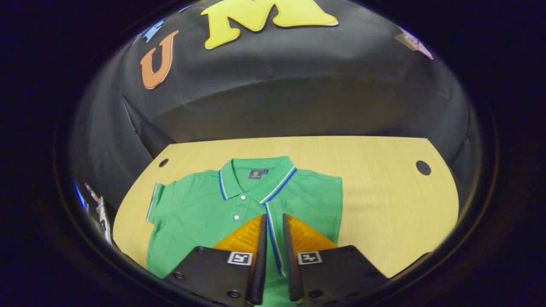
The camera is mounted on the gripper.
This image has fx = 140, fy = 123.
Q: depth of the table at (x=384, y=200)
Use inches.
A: Roughly 6.9 inches
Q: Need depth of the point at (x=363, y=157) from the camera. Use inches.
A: Roughly 10.7 inches
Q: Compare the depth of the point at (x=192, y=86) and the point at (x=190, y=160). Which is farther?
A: The point at (x=190, y=160)
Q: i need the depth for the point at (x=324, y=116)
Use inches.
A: Roughly 12.7 inches
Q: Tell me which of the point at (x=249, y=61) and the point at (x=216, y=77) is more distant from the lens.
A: The point at (x=216, y=77)
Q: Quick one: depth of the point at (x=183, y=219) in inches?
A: Roughly 8.4 inches
